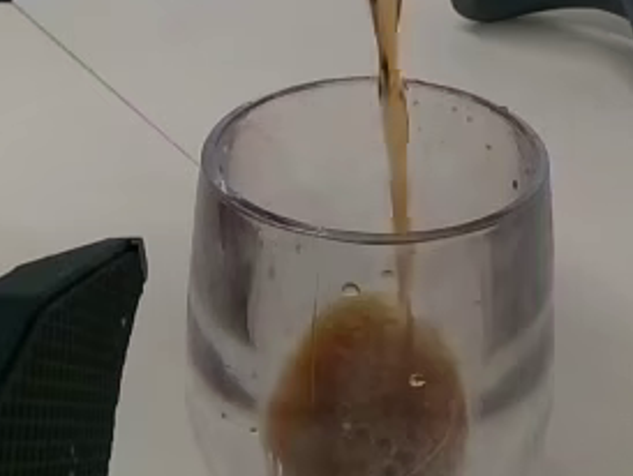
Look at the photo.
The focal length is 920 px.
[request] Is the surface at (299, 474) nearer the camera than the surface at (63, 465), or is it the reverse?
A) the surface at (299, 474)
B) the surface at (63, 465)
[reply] B)
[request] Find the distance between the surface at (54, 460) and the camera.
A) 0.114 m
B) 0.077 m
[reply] B)
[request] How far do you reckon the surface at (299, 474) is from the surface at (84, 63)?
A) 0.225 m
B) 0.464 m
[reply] B)
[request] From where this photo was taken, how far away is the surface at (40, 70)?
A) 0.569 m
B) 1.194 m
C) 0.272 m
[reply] A)
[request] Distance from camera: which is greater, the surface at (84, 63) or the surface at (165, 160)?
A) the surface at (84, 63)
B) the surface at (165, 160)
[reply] A)
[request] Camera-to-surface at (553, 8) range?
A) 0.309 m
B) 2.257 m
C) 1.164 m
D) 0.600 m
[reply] D)
